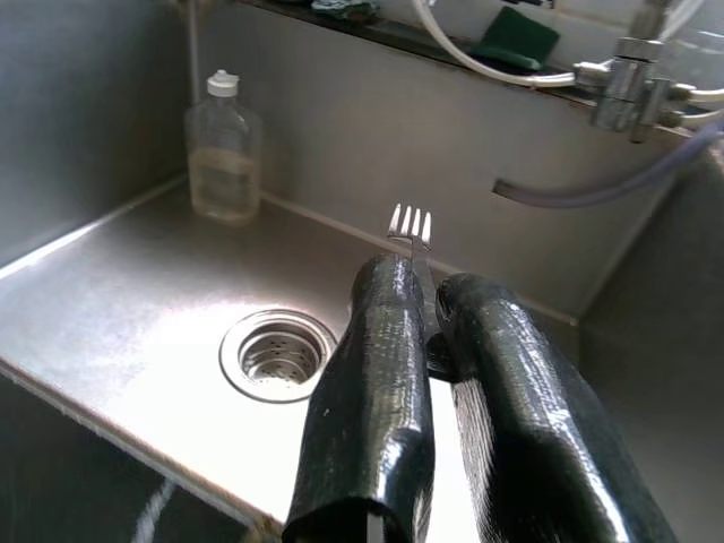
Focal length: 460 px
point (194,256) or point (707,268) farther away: point (194,256)
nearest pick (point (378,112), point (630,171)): point (630,171)
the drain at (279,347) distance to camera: 17.2 inches
